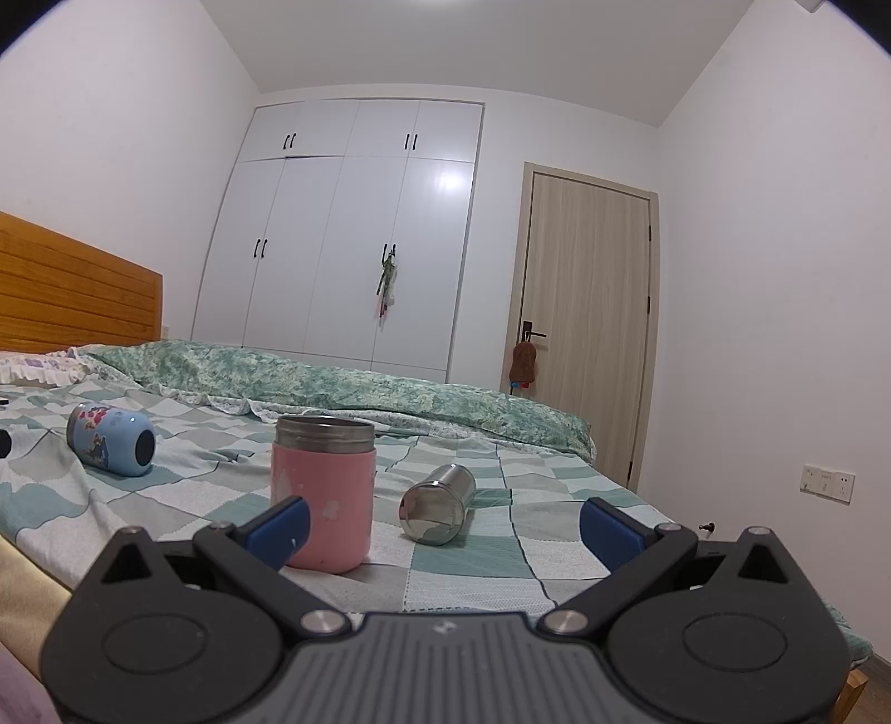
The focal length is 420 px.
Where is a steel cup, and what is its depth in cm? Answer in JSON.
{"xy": [439, 504], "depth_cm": 39.0}
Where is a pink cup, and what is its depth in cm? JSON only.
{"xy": [323, 496], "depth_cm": 28.0}
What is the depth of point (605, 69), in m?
1.888
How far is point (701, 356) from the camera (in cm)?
185.0
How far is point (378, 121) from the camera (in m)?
2.335
